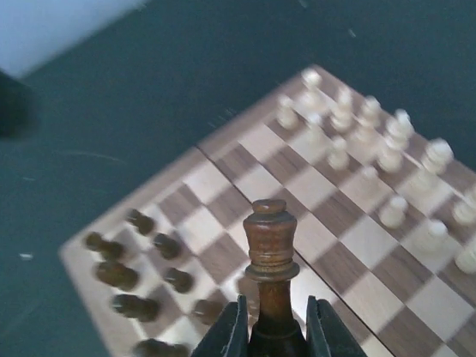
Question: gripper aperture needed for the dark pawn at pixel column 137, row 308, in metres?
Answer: 0.014 metres

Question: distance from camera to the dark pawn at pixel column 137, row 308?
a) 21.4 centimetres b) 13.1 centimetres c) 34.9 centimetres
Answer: a

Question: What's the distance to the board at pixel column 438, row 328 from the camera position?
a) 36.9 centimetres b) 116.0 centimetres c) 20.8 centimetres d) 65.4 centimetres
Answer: c

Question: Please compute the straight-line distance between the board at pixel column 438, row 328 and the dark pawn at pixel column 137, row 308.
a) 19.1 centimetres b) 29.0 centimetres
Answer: a

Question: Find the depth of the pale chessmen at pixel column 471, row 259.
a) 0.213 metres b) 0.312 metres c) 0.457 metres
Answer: a

